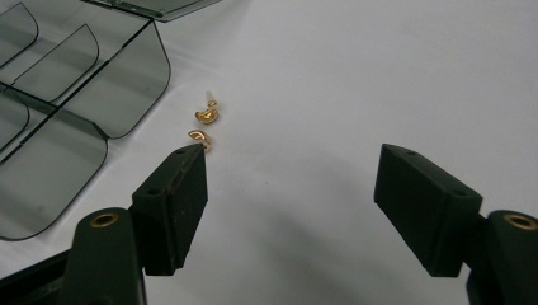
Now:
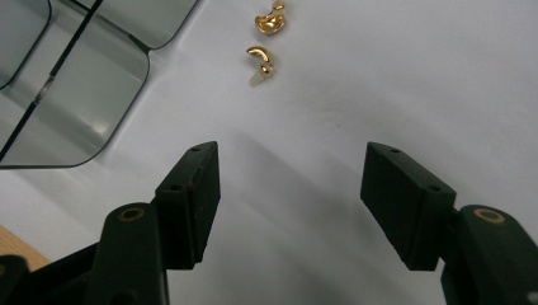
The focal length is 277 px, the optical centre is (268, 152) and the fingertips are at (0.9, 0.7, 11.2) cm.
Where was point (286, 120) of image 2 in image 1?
[222, 183]
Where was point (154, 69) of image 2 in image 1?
[110, 155]
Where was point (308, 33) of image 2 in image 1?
[237, 121]
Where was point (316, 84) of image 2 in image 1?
[246, 154]
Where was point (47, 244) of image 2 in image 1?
out of view
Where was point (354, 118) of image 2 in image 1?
[279, 176]
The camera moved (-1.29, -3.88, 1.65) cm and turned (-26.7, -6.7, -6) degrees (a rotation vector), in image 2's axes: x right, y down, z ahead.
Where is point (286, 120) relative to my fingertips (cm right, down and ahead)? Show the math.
Match in image 1: (222, 183)
Lens distortion: small
With the camera's turn undone = (222, 183) rotated by (26.7, 6.7, 6) degrees = (257, 46)
Shift in y = 46 − 120 = -74 px
Pixels from centre = 46 − 152 = -106 px
Depth = (focal length × move down − pixels from centre × move ahead) / shift = (277 × (-3.88) − (-106) × 1.65) / (-74) = (-1074.76 − (-174.9)) / (-74) = -899.86 / (-74) = 12.2 cm
Right of the camera = (x − centre x) × depth / focal length = (286 − 268) × 12.2 / 277 = 0.8 cm
Down from the camera = (y − centre y) × depth / focal length = (120 − 152) × 12.2 / 277 = -1.4 cm
From the fingertips = (right, down, depth) − fingertips = (0.8, -1.4, 12.2) − (0.9, 0.7, 11.2) = (-0.1, -2.1, 1.0) cm
Is that point where the fingertips would close? maybe
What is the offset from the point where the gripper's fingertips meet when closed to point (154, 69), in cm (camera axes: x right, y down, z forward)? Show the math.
Match in image 1: (110, 155)
Lens distortion: small
With the camera's turn undone = (110, 155) rotated by (26.7, 6.7, 6) degrees = (142, 4)
Shift in y = 4 − 69 = -65 px
Pixels from centre = 4 − 152 = -148 px
Depth = (focal length × move down − pixels from centre × move ahead) / shift = (277 × (-3.88) − (-148) × 1.65) / (-65) = (-1074.76 − (-244.2)) / (-65) = -830.56 / (-65) = 12.8 cm
Right of the camera = (x − centre x) × depth / focal length = (154 − 268) × 12.8 / 277 = -5.3 cm
Down from the camera = (y − centre y) × depth / focal length = (69 − 152) × 12.8 / 277 = -3.8 cm
From the fingertips = (right, down, depth) − fingertips = (-5.3, -3.8, 12.8) − (0.9, 0.7, 11.2) = (-6.2, -4.5, 1.6) cm
Is that point where the fingertips would close? no
